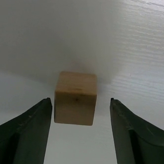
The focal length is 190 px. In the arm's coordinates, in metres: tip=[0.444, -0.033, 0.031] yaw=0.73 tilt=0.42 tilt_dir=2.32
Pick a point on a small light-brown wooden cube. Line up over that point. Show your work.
Small light-brown wooden cube: pixel (75, 98)
Going straight down, the gripper lands at: (79, 102)
Gap right in the image ≈ -0.003 m
Gap up in the image ≈ 0.012 m
Image right, in the arm's axes = (cos(yaw), sin(yaw)) = (cos(0.73), sin(0.73)) = (0.745, 0.667)
Image up, in the arm's axes = (-sin(yaw), cos(yaw)) = (-0.667, 0.745)
Move = gap right × image right + gap up × image up = -0.003 × (0.745, 0.667) + 0.012 × (-0.667, 0.745) = (-0.010, 0.007) m
Target = tip + move = (0.444, -0.033) + (-0.010, 0.007) = (0.434, -0.026) m
Distance to move = √((-0.010)² + 0.007²) = 0.012 m
Lined up before the move (within 0.02 m)? 0.012 < 0.02, so yes
